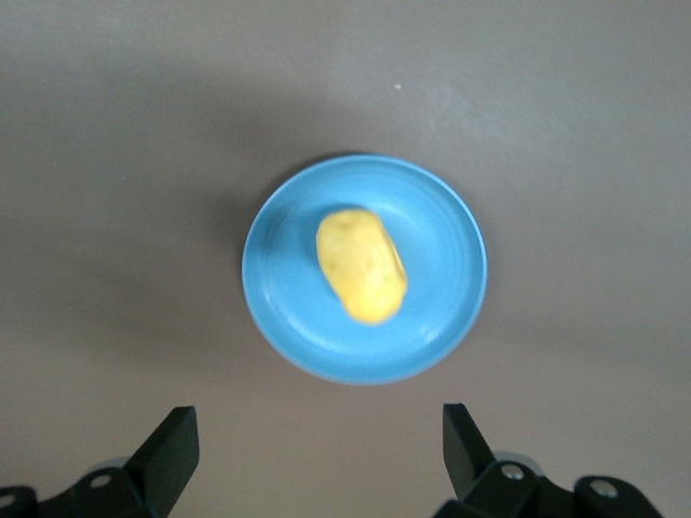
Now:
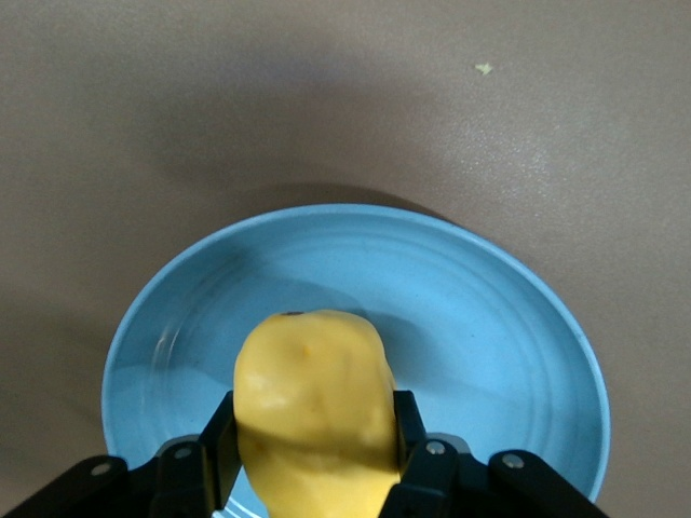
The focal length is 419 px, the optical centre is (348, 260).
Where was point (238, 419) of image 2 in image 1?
on the gripper
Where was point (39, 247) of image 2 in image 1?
[199, 206]
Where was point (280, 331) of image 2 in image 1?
[328, 217]
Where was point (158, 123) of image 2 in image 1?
[254, 135]
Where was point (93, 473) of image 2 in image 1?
on the gripper
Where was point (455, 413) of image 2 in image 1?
[416, 254]
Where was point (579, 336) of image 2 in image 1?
[459, 198]
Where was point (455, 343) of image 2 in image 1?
[410, 218]
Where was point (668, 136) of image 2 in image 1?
[487, 104]
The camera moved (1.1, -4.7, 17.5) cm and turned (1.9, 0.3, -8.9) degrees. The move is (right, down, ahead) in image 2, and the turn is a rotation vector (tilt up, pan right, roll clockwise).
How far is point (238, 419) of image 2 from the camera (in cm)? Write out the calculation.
Same point in image 1: it moves with the camera, so can't triangulate
Depth by eye: about 13.5 cm
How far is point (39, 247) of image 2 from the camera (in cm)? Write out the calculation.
Same point in image 1: (199, 206)
Lens distortion: small
Corrected for the turn = (199, 206) rotated by (-1.9, -0.3, 8.9) degrees = (206, 197)
Shift in x = 206 - 39 = 167 px
Pixels from centre = 206 - 348 = -142 px
Depth = (focal length * move right - pixels from centre * move ahead) / shift = (419 * 1.1 - (-142) * 17.5) / 167 = (460.9 - (-2485)) / 167 = 2945.9 / 167 = 17.6 cm
